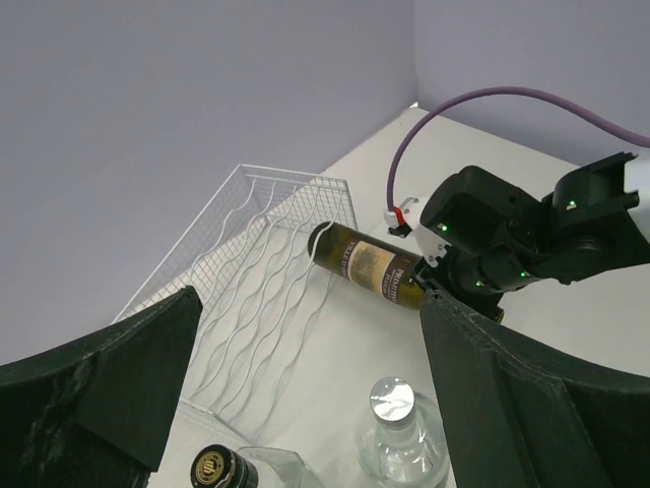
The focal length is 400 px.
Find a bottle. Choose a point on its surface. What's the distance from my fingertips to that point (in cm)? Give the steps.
Where the fingertips would meet: at (310, 299), depth ≈ 14.9 cm
Bottle: at (380, 266), depth ≈ 53.2 cm
Ahead = object depth - fingertip depth = 53.2 - 14.9 = 38.3 cm
Right of the fingertips ≈ 7.7 cm
Down from the fingertips ≈ 0.5 cm
Distance = √(ahead² + right² + down²) = √(38.3² + 7.7² + 0.5²) = 39.1 cm
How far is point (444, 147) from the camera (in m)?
0.829
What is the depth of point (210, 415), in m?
0.512
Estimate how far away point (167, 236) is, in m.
0.695
